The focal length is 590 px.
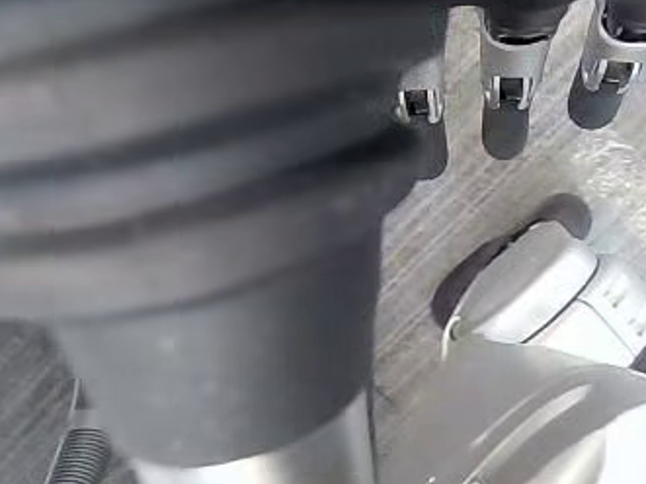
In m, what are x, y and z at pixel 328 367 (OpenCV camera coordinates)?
(0.001, 0.013, 0.063)

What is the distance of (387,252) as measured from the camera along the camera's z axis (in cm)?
64.9

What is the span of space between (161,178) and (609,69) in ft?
0.593

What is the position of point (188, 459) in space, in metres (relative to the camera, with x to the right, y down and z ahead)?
(-0.013, 0.022, 0.064)

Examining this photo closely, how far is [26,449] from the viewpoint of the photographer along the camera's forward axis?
842 mm

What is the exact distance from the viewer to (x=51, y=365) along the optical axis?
31.67 inches

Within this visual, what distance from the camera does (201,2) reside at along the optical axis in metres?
0.047

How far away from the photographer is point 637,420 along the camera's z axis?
130 millimetres

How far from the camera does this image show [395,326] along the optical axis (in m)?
0.662

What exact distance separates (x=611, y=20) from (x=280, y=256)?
0.453 feet

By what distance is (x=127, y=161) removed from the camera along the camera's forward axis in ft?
0.168

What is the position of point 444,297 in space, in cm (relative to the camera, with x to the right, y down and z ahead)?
(13.2, 6.1, 63.6)

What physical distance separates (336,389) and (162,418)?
17 mm

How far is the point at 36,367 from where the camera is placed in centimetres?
81.4

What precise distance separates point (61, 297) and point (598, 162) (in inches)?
23.49

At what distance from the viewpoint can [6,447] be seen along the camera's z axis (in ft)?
2.796

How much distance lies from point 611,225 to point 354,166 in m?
0.590
